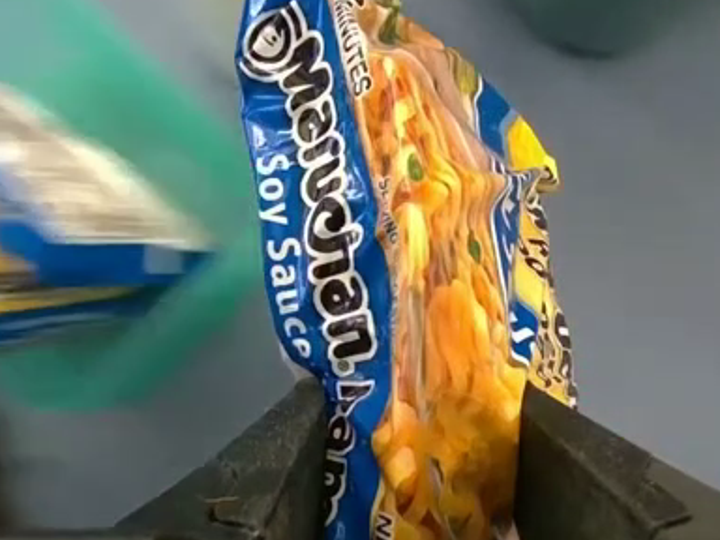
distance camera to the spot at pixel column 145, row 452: 26.9cm
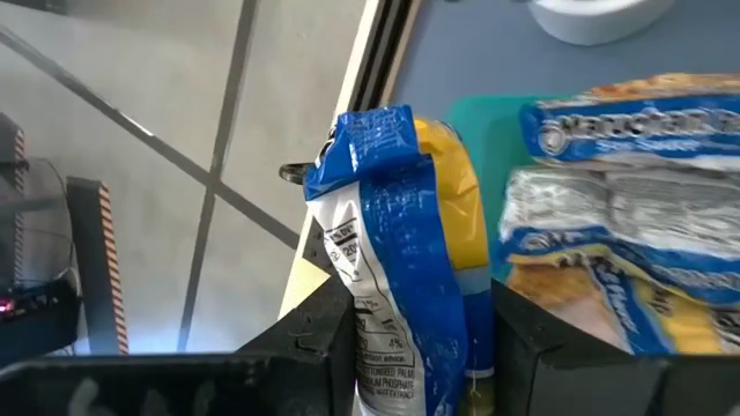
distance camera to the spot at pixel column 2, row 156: 283.7cm
